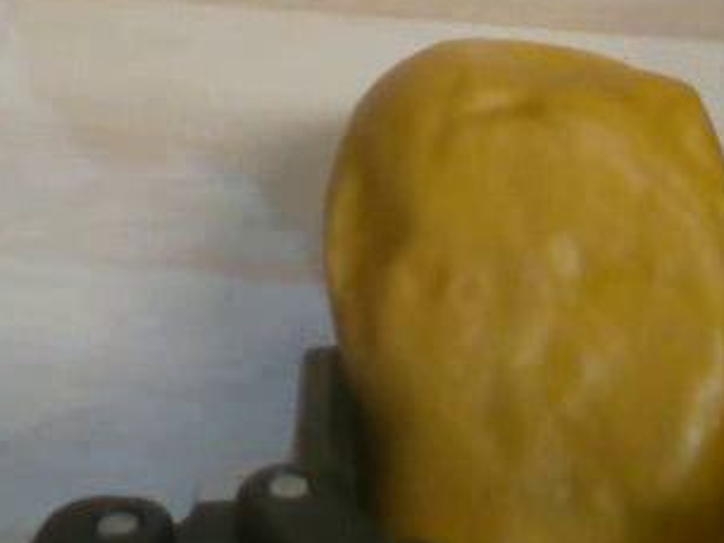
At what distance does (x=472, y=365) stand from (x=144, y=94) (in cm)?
11.2

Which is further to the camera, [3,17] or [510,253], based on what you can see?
[3,17]

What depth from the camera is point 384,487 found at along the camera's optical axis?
0.534ft

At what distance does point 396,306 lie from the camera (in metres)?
0.164

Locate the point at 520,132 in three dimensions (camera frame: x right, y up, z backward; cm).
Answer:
(1.9, 1.6, -16.9)

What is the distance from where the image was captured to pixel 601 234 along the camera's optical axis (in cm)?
16.5

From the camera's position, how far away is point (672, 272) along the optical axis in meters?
0.166

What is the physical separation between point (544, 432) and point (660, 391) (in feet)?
0.046

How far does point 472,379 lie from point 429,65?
42 mm

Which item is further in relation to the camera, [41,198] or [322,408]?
[41,198]

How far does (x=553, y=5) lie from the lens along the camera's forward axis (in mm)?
252

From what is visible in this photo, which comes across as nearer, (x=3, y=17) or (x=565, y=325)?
(x=565, y=325)

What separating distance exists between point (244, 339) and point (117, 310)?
23 millimetres

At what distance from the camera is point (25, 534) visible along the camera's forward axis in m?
0.252

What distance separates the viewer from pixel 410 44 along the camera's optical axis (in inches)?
9.90

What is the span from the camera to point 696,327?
16.4 cm

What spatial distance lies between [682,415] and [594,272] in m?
0.018

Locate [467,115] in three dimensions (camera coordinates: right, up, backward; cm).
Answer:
(1.3, 1.9, -17.1)

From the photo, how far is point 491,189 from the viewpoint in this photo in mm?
166

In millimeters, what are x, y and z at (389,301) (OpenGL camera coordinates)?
(3, -3, -164)
